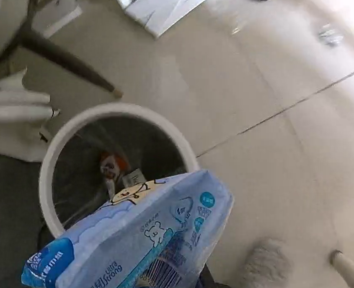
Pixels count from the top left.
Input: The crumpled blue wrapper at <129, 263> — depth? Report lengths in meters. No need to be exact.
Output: Looks like 0.07 m.
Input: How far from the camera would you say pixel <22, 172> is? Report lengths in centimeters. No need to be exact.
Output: About 55 cm.
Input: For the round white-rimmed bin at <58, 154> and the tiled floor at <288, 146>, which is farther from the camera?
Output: It's the tiled floor.
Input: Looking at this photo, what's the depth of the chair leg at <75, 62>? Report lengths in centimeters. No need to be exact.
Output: About 40 cm from the camera.
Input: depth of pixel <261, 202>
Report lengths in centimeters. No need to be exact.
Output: About 57 cm.
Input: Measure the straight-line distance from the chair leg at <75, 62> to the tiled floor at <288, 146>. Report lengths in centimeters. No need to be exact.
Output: Approximately 48 cm.
